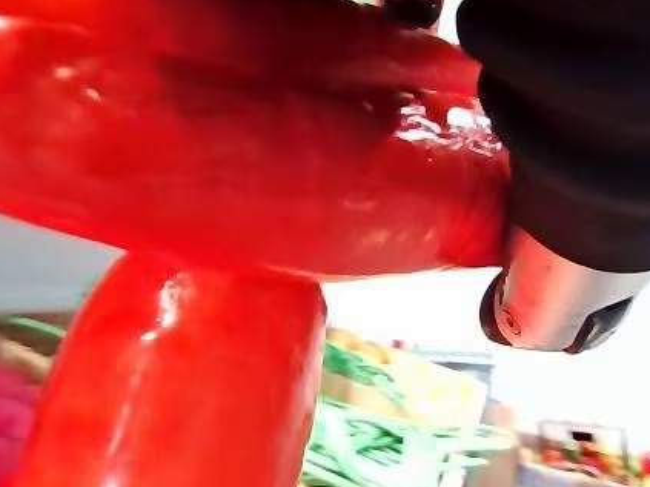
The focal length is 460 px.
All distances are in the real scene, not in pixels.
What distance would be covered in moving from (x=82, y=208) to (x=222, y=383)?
3.6 cm

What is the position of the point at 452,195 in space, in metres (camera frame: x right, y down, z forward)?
(0.024, -0.009, 0.085)

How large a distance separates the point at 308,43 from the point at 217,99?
2.1cm

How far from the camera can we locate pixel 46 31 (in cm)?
6.5

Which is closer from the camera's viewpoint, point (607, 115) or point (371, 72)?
point (607, 115)

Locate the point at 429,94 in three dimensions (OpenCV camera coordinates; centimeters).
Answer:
(2.0, -2.9, 8.6)

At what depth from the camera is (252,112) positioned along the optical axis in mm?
73

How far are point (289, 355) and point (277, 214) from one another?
28 mm

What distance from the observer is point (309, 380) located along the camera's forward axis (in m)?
0.095

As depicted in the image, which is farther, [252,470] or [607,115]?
[252,470]

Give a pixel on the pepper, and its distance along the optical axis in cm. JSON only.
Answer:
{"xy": [211, 142], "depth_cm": 7.0}

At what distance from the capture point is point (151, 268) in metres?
0.083

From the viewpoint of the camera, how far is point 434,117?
85mm

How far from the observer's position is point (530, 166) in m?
0.066

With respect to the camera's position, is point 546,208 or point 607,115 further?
point 546,208

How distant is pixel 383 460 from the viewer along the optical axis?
342 millimetres

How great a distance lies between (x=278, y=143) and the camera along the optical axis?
74 mm

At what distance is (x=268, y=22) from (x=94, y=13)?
2.5 cm
